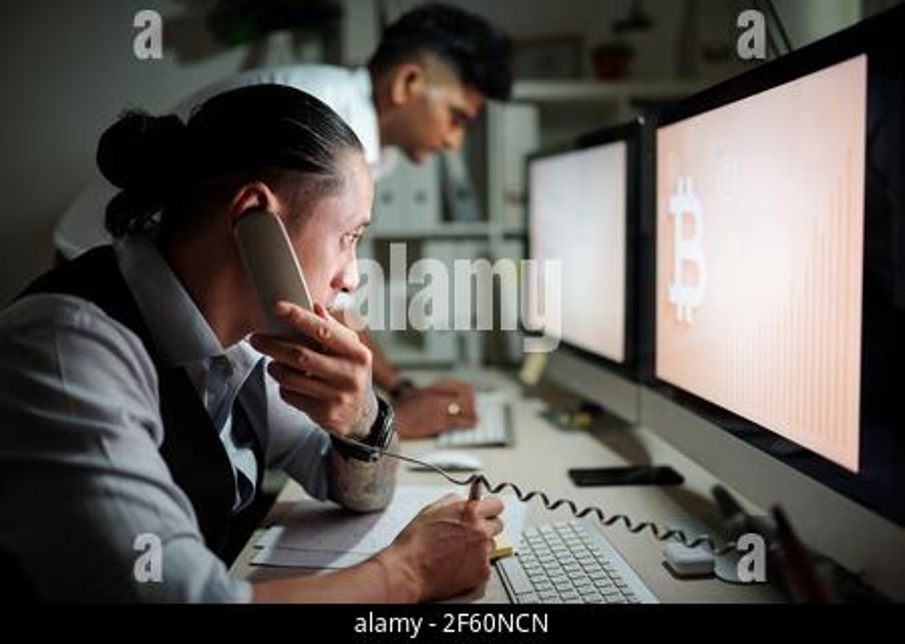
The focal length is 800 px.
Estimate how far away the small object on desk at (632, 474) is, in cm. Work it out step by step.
Edges: (568, 476), (681, 474)
True size ≈ 16.7 cm
Size in the image = sqrt((681 - 568)^2 + (476 - 474)^2) = 113 px
Depth = focal length * true size / size in the image = 800 * 16.7 / 113 = 118.2 cm
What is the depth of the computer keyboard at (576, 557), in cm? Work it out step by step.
Edges: (499, 577), (641, 578)
True size ≈ 14.6 cm
Size in the image = sqrt((641 - 499)^2 + (578 - 577)^2) = 142 px
Depth = focal length * true size / size in the image = 800 * 14.6 / 142 = 82.3 cm
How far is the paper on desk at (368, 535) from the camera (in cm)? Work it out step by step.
Edges: (256, 541), (526, 518)
True size ≈ 33.0 cm
Size in the image = sqrt((526 - 256)^2 + (541 - 518)^2) = 271 px
Depth = focal length * true size / size in the image = 800 * 33.0 / 271 = 97.4 cm
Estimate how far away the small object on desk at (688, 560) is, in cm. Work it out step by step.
Edges: (663, 559), (715, 560)
True size ≈ 5.5 cm
Size in the image = sqrt((715 - 663)^2 + (560 - 559)^2) = 52 px
Depth = focal length * true size / size in the image = 800 * 5.5 / 52 = 84.6 cm
